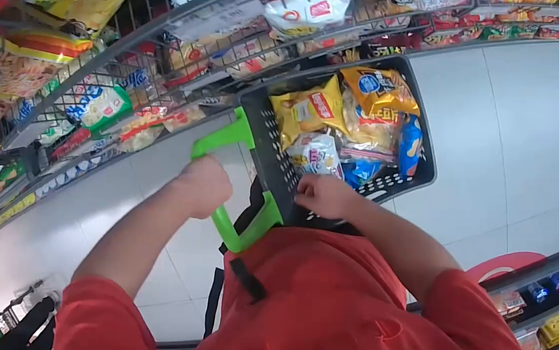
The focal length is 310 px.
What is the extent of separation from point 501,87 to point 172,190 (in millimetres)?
1429

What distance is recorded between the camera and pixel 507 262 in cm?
126.3

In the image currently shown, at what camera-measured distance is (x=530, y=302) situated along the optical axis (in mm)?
1072

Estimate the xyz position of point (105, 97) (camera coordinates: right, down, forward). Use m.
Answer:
(-0.426, -0.200, 0.648)

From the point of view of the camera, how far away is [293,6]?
1.371ft

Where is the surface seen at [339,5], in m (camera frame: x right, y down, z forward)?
(0.089, -0.272, 0.427)

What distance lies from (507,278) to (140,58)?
1884 millimetres

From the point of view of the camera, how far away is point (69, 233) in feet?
5.066

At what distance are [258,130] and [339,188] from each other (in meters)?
0.302

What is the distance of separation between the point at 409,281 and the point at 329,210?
0.191m

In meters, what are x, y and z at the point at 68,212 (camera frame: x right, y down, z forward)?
(-1.237, 0.173, 1.463)

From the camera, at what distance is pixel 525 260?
1.232 metres

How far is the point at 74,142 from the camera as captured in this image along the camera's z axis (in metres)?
0.748

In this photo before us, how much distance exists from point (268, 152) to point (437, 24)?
665 millimetres

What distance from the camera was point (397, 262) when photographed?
0.425 m

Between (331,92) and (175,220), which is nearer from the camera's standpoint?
(175,220)

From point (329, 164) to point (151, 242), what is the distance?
58.6 centimetres

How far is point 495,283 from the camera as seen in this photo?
1.240 metres

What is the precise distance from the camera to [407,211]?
4.156ft
